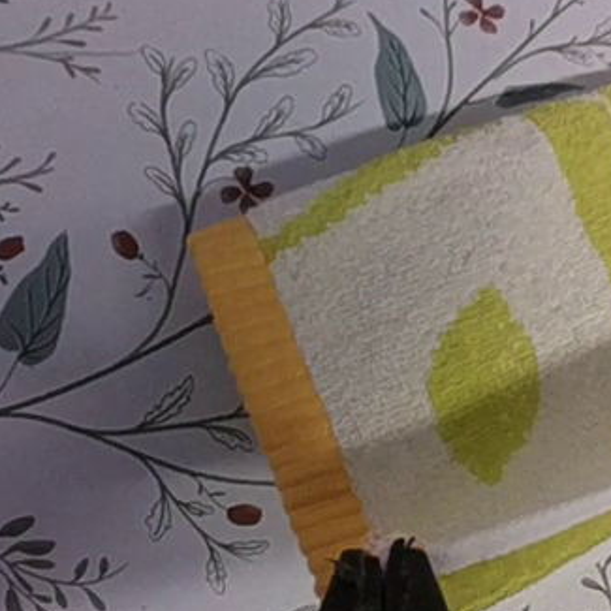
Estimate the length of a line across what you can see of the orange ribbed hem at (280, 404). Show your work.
Real size ≈ 1.5 cm
Opposite edges: (251, 416), (316, 391)
Apparent size = sqrt((316 - 251)^2 + (416 - 391)^2) = 70 px
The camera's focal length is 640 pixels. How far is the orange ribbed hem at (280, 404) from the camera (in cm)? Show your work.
Depth = focal length * real size / apparent size = 640 * 1.5 / 70 = 13.7 cm
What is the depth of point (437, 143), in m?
0.162
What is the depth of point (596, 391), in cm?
16.0
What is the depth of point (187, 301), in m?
0.150
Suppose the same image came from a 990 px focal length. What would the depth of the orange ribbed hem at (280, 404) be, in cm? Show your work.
Depth = focal length * real size / apparent size = 990 * 1.5 / 70 = 21.2 cm
